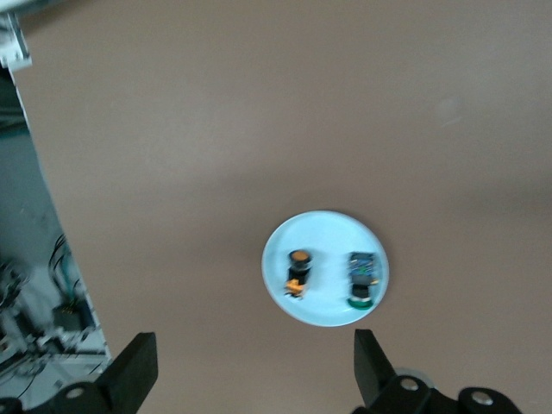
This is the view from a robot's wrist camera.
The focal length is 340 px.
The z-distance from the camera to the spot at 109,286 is 25.1 inches.
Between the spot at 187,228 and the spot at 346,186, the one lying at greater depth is the spot at 187,228.
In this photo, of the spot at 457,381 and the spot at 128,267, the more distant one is the spot at 128,267.
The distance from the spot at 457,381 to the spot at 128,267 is 22.7 inches.
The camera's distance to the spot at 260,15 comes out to 17.4 inches.
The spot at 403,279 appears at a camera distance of 18.9 inches.
